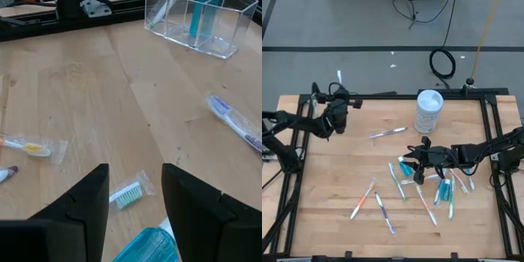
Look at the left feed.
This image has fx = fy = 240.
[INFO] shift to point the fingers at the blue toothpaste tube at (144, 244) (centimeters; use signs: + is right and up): 1.5, -10.0
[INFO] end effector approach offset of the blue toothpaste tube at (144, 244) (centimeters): 5.4
